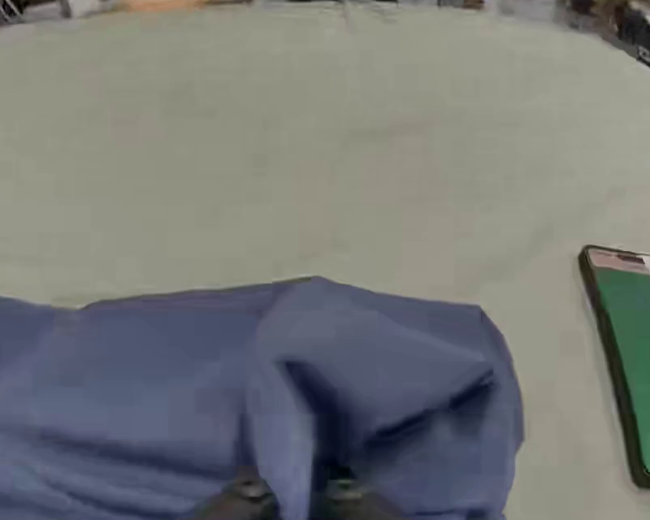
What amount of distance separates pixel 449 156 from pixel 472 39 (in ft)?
1.52

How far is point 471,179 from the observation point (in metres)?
0.35

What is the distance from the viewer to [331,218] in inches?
11.70

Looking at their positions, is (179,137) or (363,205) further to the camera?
(179,137)

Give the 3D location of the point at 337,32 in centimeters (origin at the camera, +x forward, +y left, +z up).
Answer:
(67.2, -2.3, 35.7)

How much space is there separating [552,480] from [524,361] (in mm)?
65

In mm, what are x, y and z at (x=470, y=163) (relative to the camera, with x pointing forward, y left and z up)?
(364, -120, 79)

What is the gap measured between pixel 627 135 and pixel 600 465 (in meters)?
0.43

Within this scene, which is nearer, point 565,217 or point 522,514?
point 522,514

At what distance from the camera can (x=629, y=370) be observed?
0.20 m

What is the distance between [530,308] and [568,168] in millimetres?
195

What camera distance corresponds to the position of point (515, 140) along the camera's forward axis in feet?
1.33

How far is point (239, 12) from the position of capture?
825mm

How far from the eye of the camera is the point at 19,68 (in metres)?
0.59

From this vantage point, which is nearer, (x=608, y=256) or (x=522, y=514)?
(x=522, y=514)

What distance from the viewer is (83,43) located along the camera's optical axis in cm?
68.5

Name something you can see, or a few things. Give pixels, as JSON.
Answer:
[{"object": "bunched shirt", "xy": [64, 392]}]

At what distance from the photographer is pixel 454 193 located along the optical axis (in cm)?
32.9
